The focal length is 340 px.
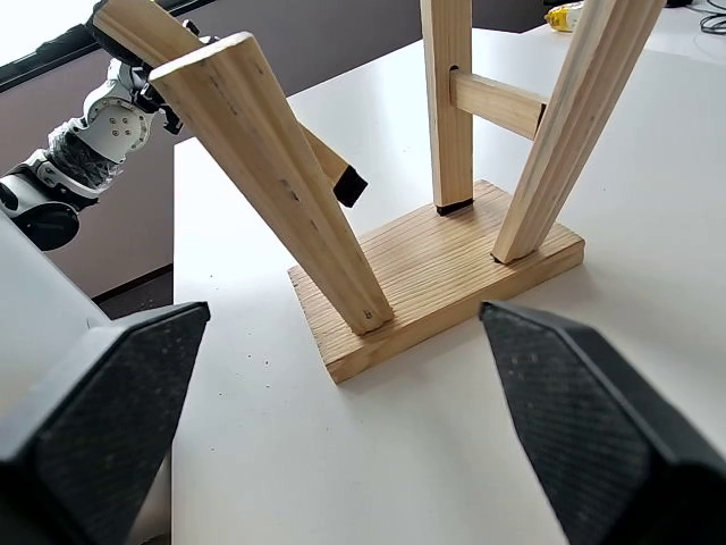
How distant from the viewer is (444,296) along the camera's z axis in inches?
10.82

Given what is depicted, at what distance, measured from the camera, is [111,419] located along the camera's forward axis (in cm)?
6.1

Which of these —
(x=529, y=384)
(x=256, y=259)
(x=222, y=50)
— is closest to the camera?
(x=529, y=384)

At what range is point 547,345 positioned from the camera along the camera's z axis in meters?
0.070

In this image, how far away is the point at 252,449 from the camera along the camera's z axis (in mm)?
264

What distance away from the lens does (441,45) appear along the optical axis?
0.842 ft

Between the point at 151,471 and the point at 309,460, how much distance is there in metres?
0.192

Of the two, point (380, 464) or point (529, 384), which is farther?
point (380, 464)

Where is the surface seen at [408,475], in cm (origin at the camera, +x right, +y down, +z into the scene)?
(3.2, 11.7, 22.0)

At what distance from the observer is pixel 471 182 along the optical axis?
32.8 cm

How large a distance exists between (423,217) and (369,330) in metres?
0.148

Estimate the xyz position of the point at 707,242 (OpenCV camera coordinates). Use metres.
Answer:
(0.276, -0.040, 0.270)

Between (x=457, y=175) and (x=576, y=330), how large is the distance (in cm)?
28.1

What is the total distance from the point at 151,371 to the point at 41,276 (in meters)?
0.221

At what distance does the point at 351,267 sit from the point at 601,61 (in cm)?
16.0

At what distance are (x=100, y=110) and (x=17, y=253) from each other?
0.684 feet

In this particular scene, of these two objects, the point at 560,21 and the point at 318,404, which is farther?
the point at 560,21

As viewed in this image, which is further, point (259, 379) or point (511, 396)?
point (259, 379)

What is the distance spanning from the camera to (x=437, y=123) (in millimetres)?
284

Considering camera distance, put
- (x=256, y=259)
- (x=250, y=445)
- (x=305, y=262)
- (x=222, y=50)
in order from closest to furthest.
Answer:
1. (x=222, y=50)
2. (x=305, y=262)
3. (x=250, y=445)
4. (x=256, y=259)

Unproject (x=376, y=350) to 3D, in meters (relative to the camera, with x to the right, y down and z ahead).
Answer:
(0.014, 0.045, 0.267)

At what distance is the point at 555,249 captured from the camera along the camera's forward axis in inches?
10.77

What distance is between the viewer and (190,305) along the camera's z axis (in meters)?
0.091
